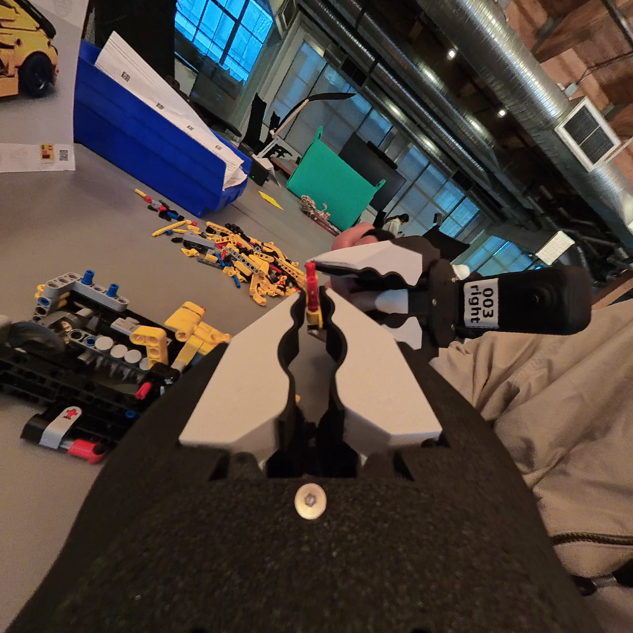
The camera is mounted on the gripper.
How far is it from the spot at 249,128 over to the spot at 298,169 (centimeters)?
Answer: 187 centimeters
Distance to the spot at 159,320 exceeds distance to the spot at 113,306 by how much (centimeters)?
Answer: 5 centimeters
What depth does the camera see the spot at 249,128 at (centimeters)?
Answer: 265 centimeters
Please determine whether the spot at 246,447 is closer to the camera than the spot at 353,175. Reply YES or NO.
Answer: YES
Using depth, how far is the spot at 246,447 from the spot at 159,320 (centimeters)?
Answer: 21 centimeters
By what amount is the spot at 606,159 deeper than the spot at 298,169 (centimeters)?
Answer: 154 centimeters
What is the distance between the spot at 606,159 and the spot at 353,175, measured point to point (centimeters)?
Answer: 345 centimeters
